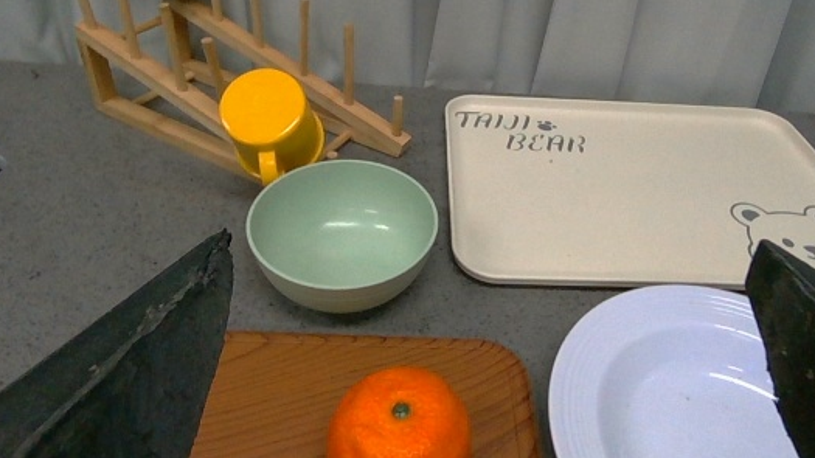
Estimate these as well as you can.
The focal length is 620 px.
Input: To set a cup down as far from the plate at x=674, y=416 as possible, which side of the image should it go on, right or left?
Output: left
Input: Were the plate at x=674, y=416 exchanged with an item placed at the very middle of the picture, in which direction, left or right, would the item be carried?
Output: right
